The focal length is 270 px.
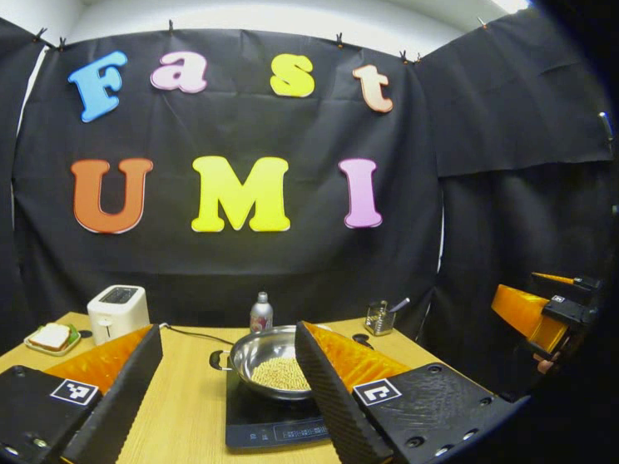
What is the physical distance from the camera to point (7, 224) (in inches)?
18.95

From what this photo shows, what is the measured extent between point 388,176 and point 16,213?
151.5 centimetres

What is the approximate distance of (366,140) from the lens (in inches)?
40.53

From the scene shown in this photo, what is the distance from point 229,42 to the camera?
0.881 meters

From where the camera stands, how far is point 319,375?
102 millimetres

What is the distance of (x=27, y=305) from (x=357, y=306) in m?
1.318

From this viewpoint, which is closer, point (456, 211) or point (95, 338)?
point (95, 338)

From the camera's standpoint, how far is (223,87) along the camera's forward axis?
0.883 m

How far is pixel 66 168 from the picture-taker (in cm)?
63.8

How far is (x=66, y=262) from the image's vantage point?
0.659 m

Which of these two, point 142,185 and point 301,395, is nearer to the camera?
point 301,395

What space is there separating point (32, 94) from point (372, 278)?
1.702 m

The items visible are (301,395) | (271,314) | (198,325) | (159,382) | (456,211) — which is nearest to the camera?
(301,395)

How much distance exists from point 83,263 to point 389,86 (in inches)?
61.98

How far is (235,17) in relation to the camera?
90.8 centimetres

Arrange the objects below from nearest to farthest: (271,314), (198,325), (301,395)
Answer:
(301,395)
(271,314)
(198,325)

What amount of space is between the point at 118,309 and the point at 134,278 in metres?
0.316

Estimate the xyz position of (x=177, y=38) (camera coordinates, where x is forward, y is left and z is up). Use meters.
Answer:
(0.793, 0.520, 1.012)

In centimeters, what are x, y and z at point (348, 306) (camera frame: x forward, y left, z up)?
(102.2, -16.6, -33.2)

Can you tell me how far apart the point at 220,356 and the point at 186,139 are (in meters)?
0.840

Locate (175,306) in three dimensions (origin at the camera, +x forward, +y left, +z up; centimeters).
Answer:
(83.1, 46.3, -31.5)

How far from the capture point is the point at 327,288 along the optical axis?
3.301 ft

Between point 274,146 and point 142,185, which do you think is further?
point 274,146
